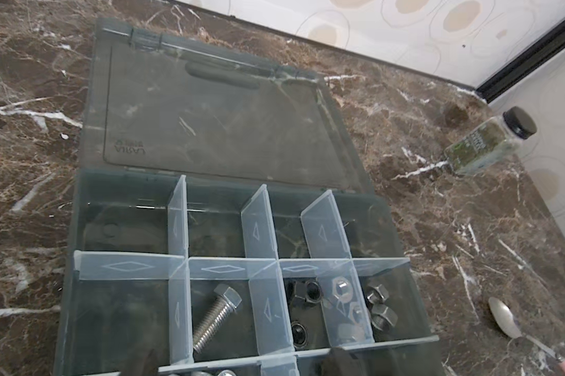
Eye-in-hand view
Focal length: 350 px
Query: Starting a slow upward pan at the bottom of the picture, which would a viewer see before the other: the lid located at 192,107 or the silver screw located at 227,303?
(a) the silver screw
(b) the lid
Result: a
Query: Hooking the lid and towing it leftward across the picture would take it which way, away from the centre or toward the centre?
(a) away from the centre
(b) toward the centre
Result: a
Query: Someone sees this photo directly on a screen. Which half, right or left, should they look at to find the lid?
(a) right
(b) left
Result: b
